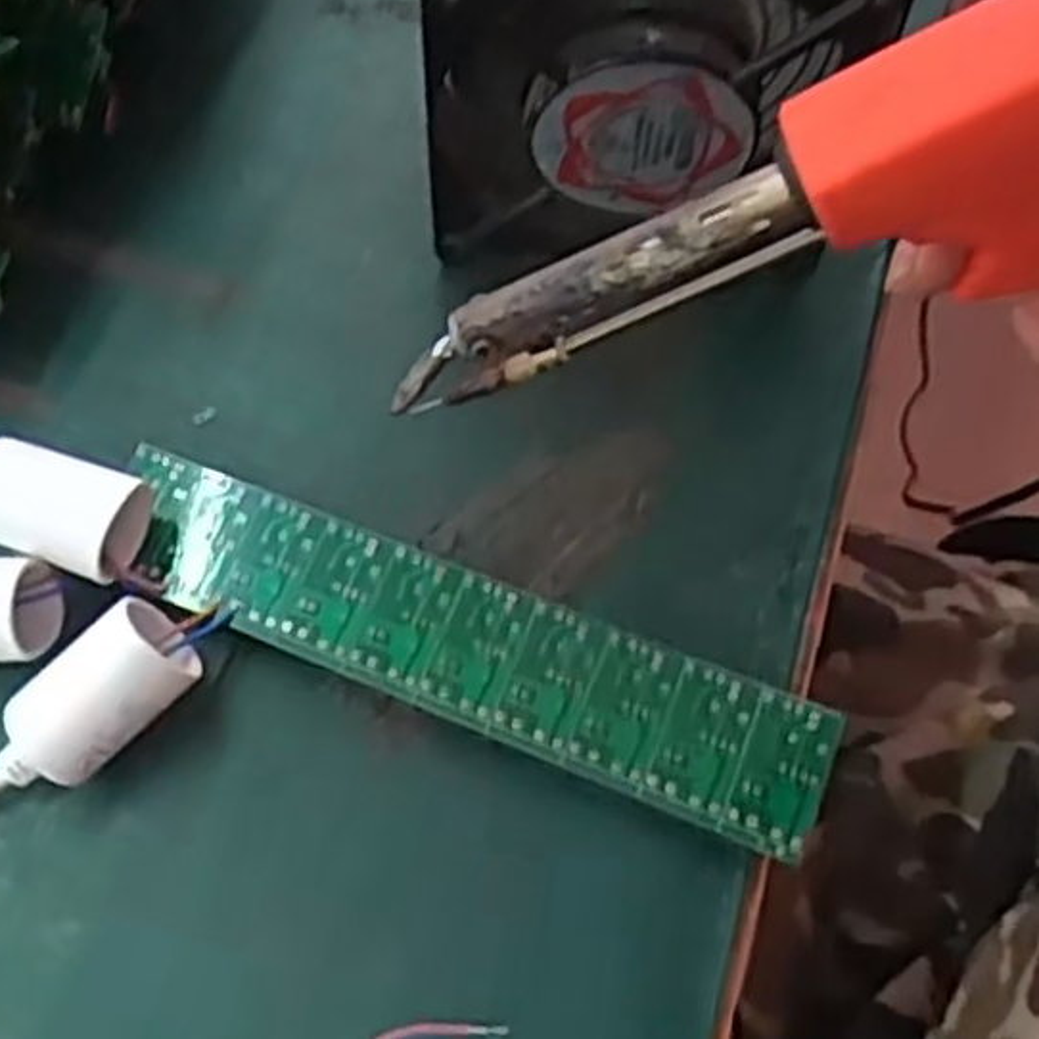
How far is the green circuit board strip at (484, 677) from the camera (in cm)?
34.0
